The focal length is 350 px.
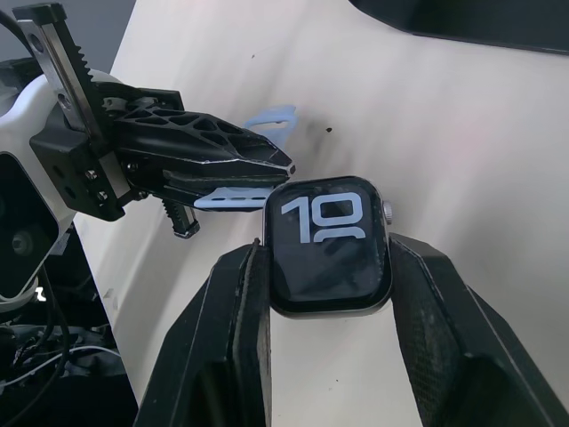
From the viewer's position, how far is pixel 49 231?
0.474 ft

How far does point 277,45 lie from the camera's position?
233 millimetres

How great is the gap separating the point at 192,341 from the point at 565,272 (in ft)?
0.337

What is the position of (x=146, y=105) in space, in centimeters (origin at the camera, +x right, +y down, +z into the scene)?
(-6.1, -4.7, 15.3)

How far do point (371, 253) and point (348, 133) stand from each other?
0.094 m

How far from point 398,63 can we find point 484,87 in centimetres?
4.4

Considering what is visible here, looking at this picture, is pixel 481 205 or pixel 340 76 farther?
pixel 340 76

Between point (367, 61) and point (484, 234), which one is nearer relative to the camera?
point (484, 234)

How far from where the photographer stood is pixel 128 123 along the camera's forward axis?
13.0 cm

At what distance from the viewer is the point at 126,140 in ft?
0.428

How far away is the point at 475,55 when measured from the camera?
0.432ft

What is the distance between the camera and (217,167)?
0.114 meters

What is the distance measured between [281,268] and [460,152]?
0.083m

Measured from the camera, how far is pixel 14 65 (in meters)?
0.150

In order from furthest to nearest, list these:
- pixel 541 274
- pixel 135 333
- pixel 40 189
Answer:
pixel 135 333
pixel 40 189
pixel 541 274

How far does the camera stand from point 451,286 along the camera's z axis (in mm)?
67

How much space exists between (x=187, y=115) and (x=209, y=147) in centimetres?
2.4

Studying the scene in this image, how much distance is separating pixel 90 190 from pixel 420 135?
0.134 metres

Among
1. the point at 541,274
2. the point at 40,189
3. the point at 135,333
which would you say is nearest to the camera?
the point at 541,274

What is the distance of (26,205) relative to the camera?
0.137 m

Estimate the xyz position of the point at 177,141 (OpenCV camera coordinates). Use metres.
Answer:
(-0.037, -0.024, 0.120)

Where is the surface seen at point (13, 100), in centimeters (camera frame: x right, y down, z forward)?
(-11.4, -4.7, 14.5)

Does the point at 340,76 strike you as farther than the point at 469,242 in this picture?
Yes
